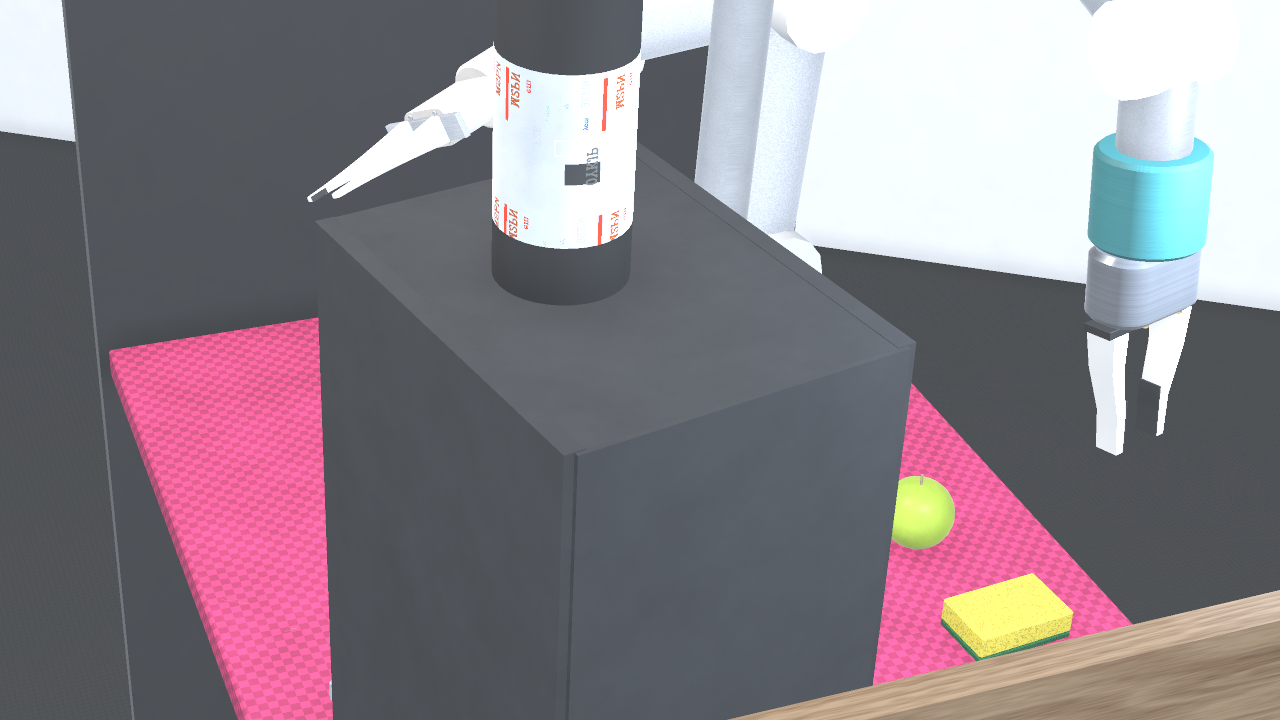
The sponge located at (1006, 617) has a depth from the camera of 1.88m.
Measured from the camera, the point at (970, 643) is 1.88m away.
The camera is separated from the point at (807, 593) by 1.41m.
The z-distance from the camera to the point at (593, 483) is 1.25m.
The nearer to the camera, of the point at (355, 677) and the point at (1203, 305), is the point at (355, 677).
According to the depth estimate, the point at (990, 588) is 1.92m from the camera.
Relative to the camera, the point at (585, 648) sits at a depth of 1.32m.
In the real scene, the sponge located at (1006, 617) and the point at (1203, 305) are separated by 2.59m, point to point.
